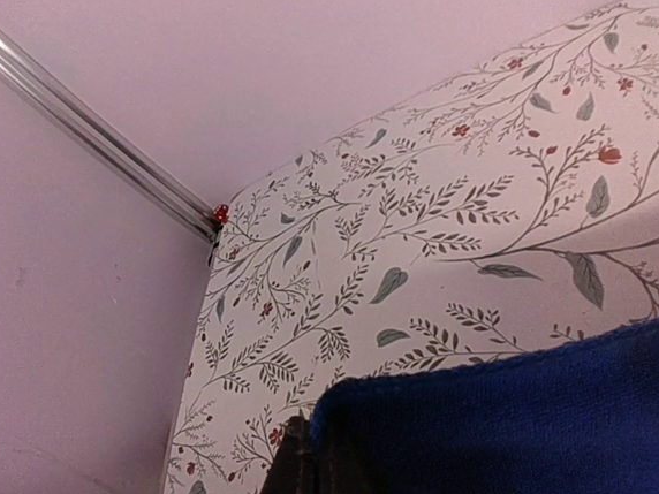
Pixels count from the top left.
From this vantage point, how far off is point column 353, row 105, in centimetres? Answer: 39.1 cm.
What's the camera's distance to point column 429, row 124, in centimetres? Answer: 33.3 cm.
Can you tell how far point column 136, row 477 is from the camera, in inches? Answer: 12.9 in.
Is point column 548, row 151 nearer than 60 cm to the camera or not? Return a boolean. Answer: True
